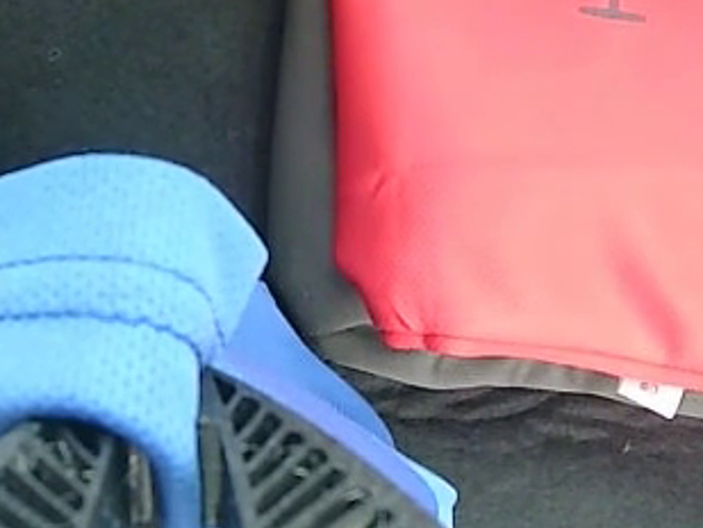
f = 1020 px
### From the camera's point of view, is the surface at 153,69 or the surface at 458,212 farther away? Tell me briefly.
Farther: the surface at 153,69

### So how far away from us is the surface at 10,419 in this picture? Answer in meters. Tell me briefly.
Its depth is about 0.118 m.

### Guess how far the surface at 171,344 is from the lens. Answer in meters. Tell me briefly.
It's about 0.125 m away.

### Please determine how far apart the surface at 663,276 and the surface at 431,121 are. Answer in meters. Tell me briefly.
About 0.062 m.

### Give me the range from the camera to the surface at 663,276. Answer in meters. Tell me briefly.
It's 0.237 m away.

